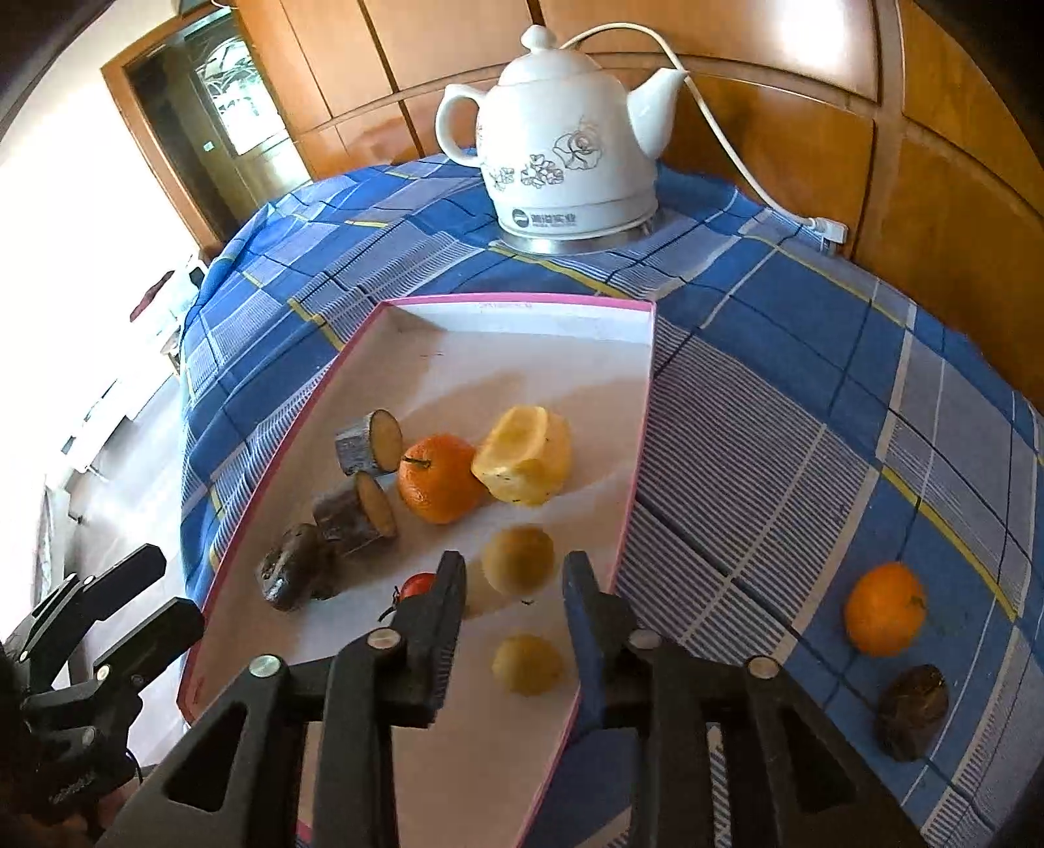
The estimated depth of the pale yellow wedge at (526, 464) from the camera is 6.1in.
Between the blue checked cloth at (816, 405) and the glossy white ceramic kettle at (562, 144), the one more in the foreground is the blue checked cloth.
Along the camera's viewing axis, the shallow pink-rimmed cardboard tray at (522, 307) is 9.1in out.
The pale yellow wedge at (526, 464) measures 1.6in across.
